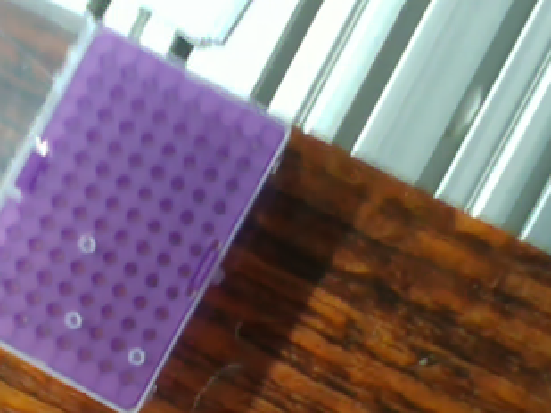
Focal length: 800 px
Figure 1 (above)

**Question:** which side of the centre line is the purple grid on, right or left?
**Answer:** Left

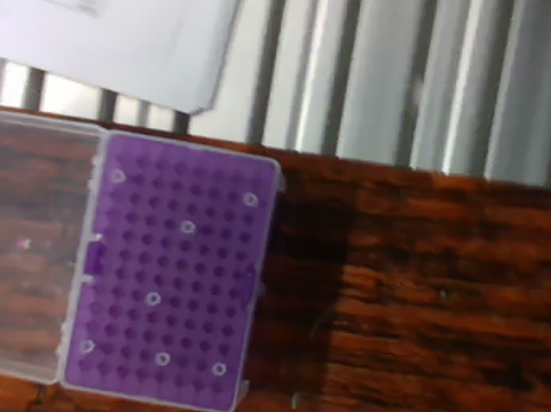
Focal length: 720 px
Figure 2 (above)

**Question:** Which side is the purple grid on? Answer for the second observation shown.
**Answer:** Left

